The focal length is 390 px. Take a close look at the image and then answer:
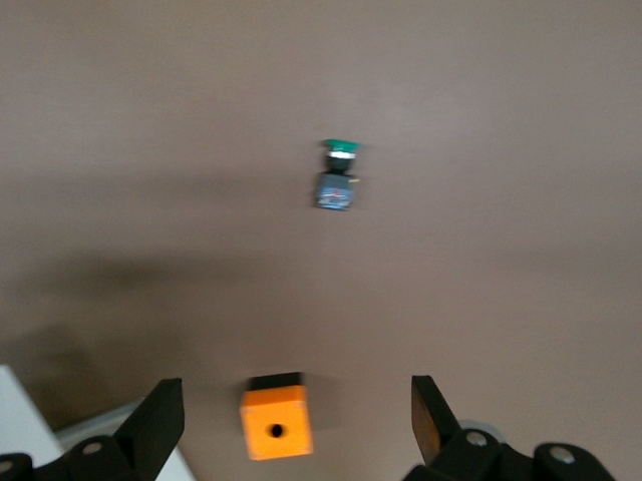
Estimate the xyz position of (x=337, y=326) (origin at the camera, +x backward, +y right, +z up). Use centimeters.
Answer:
(-51.0, 1.8, -11.1)

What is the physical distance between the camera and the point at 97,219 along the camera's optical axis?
46.4 cm

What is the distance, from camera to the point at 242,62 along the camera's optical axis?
0.429m

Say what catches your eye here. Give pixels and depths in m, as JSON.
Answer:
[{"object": "green-capped switch", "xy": [336, 179], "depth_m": 0.441}]

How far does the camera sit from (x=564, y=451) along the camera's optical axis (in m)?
0.095

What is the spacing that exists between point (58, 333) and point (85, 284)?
0.079m

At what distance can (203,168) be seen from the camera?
17.91 inches

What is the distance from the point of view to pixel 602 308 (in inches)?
20.45

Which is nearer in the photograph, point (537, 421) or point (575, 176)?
point (575, 176)

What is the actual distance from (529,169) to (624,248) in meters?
0.173

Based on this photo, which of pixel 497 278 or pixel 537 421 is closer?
pixel 497 278

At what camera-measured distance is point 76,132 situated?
1.441ft

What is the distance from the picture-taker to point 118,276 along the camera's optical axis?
1.579 ft

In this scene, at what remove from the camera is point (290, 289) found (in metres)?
0.495

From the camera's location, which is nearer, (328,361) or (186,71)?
(186,71)

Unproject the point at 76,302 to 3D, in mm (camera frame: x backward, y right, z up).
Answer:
(-487, -312, -76)

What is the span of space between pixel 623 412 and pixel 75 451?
2.321 feet

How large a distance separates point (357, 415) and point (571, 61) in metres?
0.521
